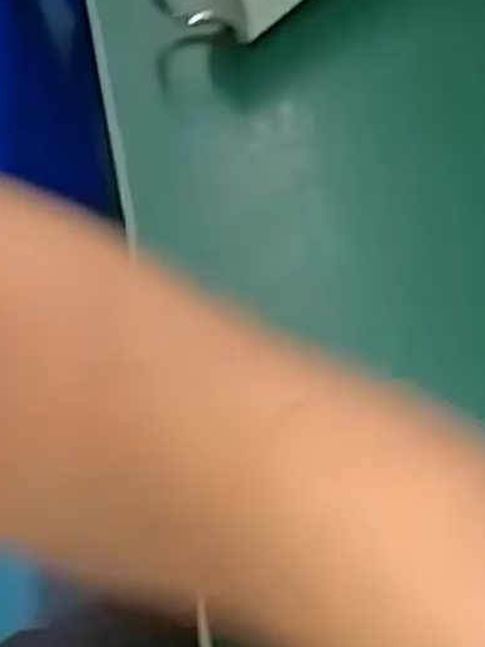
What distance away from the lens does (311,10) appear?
0.368 metres

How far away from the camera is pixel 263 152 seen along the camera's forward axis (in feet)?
1.296

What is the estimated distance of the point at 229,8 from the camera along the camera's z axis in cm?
35.6

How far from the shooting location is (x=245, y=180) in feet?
1.325

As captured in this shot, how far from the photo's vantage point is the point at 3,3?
103.7cm

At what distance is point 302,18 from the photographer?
367 millimetres

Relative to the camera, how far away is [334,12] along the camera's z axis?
14.60 inches

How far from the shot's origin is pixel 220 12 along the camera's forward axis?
1.179 feet
